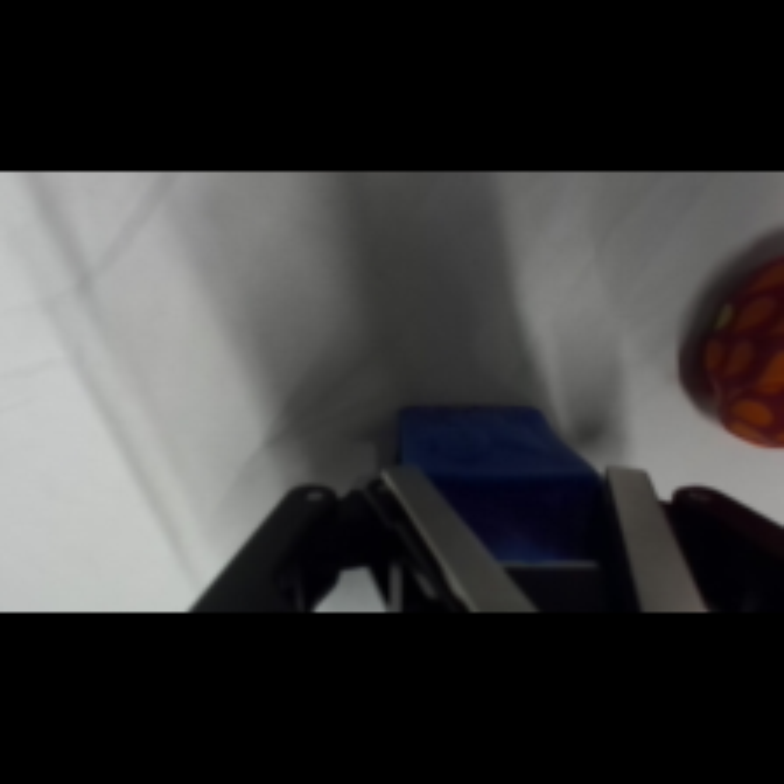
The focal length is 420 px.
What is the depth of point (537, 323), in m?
0.156
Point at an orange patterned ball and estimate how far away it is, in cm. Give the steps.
Position in the image: (743, 355)
Endpoints: (743, 288), (743, 439)
Size in pixels = 439 - 288 = 151 px
True size ≈ 5.1 cm
Distance from the camera = focal length · true size / size in pixels = 420 · 5.1 / 151 = 14.2 cm
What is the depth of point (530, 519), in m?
0.114
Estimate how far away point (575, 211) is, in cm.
14.5
